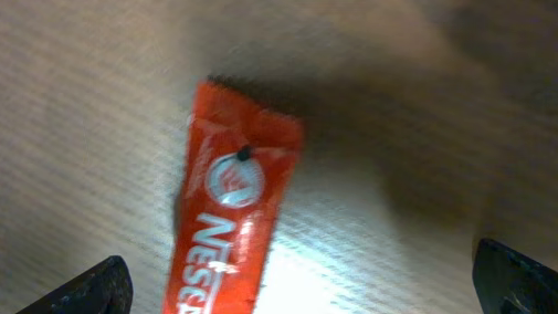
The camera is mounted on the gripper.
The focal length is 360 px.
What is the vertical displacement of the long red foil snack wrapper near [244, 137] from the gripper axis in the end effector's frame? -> Up 3.4 centimeters
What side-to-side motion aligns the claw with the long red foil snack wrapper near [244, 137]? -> Left 1.2 centimeters
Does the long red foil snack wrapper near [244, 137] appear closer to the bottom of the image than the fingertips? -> No
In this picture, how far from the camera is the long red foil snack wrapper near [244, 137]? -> About 9.5 centimeters
